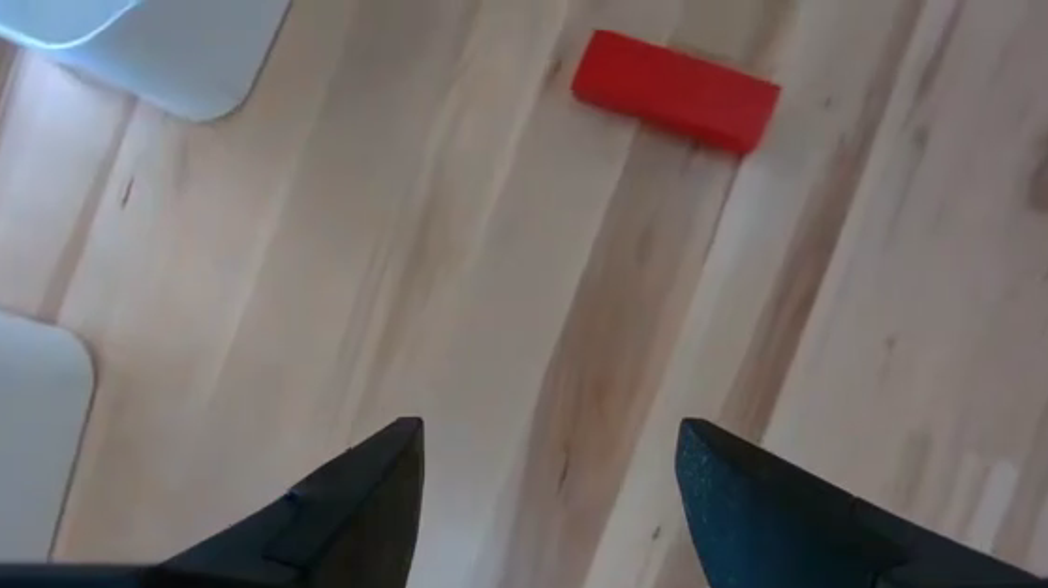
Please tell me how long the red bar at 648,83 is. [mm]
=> About 75 millimetres.
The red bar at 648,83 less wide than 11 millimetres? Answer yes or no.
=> No.
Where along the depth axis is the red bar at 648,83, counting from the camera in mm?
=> About 235 millimetres.
